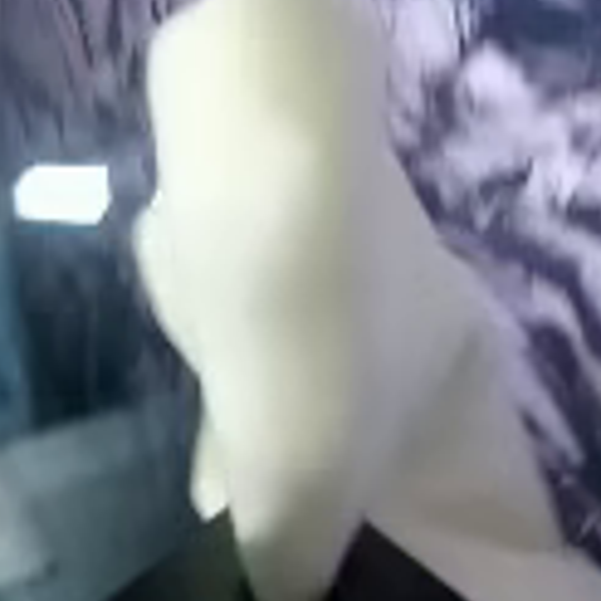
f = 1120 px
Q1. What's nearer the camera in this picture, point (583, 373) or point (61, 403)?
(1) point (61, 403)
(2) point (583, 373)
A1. (2)

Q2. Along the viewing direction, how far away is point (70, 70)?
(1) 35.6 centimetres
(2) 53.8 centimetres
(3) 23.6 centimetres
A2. (2)

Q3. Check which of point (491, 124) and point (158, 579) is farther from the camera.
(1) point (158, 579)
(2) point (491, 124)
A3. (2)

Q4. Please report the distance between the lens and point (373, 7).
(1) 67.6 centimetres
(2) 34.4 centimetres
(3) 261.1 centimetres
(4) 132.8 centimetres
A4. (2)

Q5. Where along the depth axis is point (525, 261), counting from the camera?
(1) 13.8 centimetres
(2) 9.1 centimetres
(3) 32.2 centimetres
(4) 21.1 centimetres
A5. (3)

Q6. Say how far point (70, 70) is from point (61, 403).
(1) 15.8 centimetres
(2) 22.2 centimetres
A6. (2)

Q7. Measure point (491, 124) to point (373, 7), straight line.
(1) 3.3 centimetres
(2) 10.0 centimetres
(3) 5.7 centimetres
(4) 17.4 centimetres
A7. (3)

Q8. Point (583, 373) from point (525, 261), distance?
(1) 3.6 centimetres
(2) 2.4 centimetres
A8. (1)

